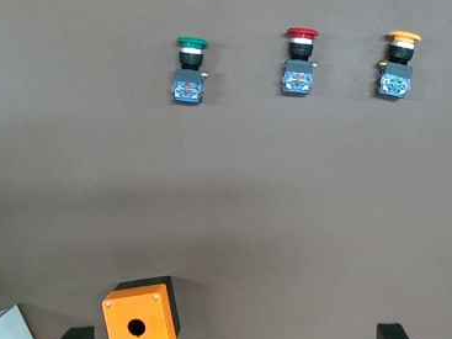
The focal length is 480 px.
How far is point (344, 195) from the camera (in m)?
0.620
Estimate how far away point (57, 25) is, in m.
0.601
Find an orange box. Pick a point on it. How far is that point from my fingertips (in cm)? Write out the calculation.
Where the fingertips would meet: pixel (236, 333), depth ≈ 16.4 cm
Orange box: pixel (139, 311), depth ≈ 57.6 cm
Ahead = object depth - fingertip depth = 57.6 - 16.4 = 41.2 cm
Right of the fingertips ≈ -14.4 cm
Down from the fingertips ≈ 12.4 cm
Straight-line distance = sqrt(ahead^2 + right^2 + down^2) = sqrt(41.2^2 + (-14.4)^2 + 12.4^2) = 45.4 cm
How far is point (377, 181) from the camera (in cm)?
61.7
